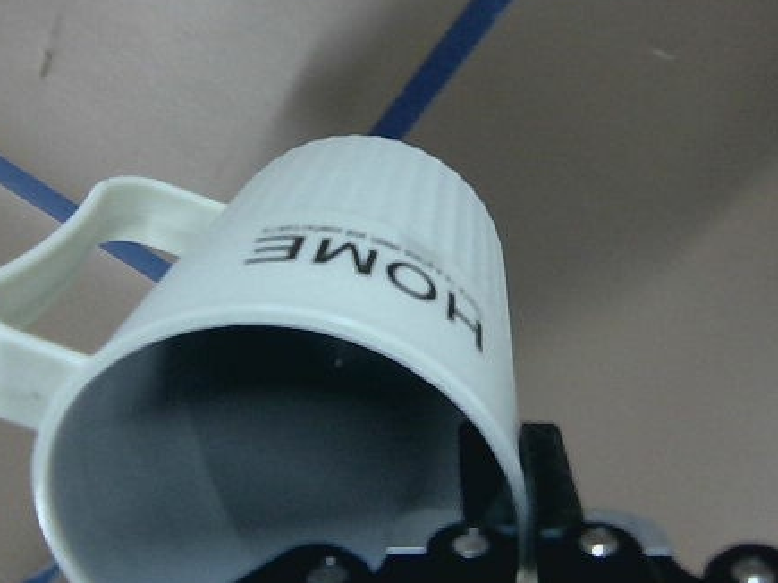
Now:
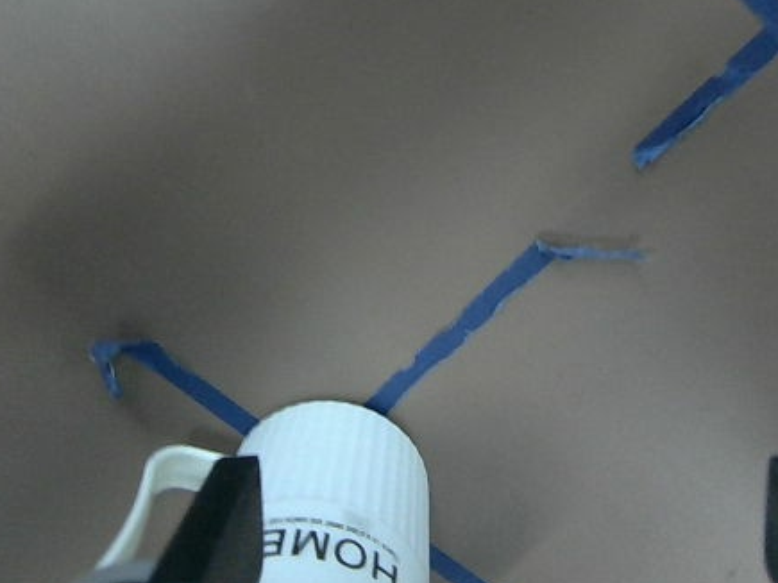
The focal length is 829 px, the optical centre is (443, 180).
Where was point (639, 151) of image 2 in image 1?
out of view
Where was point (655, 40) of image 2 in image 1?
out of view
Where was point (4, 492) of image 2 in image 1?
out of view
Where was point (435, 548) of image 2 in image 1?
out of view
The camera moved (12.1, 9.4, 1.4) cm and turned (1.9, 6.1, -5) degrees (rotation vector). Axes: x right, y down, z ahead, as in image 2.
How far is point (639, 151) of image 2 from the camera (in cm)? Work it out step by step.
In image 1: out of view, so can't triangulate
Estimated depth ≈ 28.0 cm
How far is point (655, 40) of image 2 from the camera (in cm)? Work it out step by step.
In image 1: out of view, so can't triangulate
Estimated depth ≈ 26.7 cm
